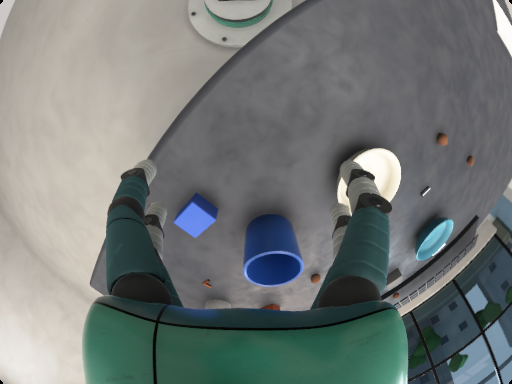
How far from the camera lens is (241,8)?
0.514m

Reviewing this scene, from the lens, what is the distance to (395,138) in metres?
0.212

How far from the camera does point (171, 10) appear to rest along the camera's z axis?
0.572m

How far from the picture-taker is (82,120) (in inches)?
31.87

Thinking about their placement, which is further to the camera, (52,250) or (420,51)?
(52,250)

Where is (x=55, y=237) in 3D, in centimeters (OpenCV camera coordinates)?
(-248.1, 56.3, 137.4)

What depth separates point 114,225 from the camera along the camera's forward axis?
57 mm

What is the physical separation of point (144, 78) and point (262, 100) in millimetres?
943

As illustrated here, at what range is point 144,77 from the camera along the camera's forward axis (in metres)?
0.747

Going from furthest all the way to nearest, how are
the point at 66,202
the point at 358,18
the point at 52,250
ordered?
the point at 52,250 > the point at 66,202 > the point at 358,18

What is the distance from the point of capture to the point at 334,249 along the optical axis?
108mm

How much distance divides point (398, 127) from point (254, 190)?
0.732 ft

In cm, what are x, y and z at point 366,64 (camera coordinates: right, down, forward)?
(13.2, -15.2, 16.5)

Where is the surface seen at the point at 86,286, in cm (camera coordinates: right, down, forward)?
(-270.1, 150.6, 192.0)

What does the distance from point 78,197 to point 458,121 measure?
6.737 ft

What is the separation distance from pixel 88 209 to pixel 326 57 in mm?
1801

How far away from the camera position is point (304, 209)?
0.267m

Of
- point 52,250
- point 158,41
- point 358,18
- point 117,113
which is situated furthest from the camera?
point 52,250

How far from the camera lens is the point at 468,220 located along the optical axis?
0.319 meters

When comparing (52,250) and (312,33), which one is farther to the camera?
(52,250)

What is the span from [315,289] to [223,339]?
43.5 centimetres

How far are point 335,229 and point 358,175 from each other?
44 millimetres

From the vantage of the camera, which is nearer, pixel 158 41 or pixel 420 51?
pixel 420 51
